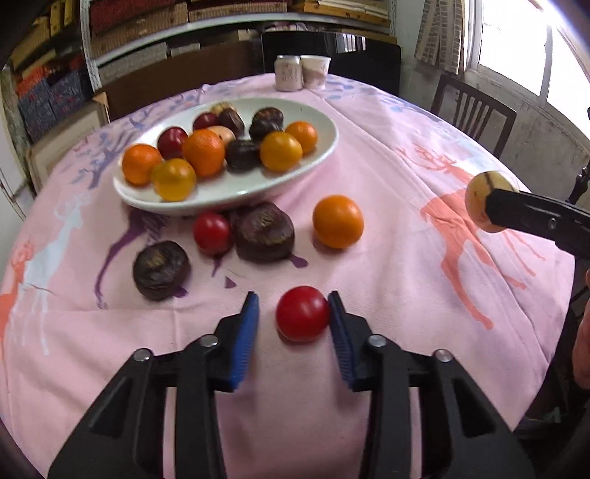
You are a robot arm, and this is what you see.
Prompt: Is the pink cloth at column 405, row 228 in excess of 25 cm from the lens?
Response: no

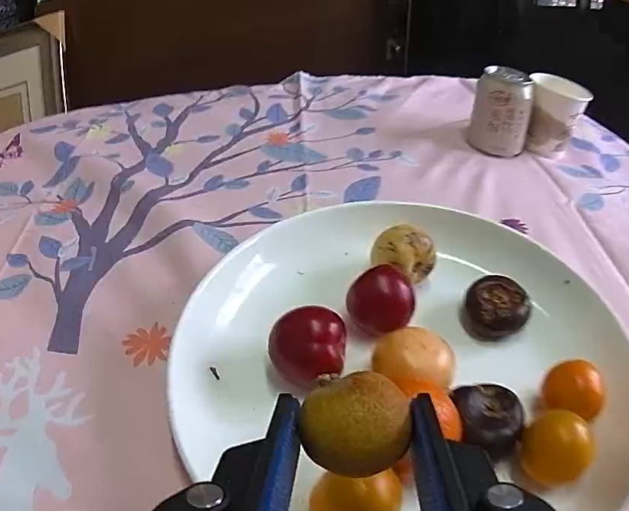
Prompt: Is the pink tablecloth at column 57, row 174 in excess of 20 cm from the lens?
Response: yes

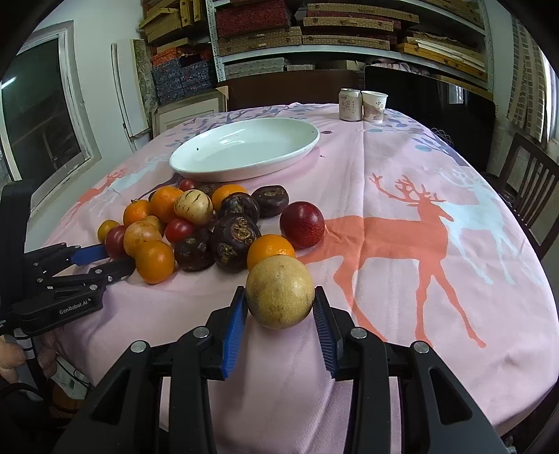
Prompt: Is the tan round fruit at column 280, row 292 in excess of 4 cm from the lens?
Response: yes

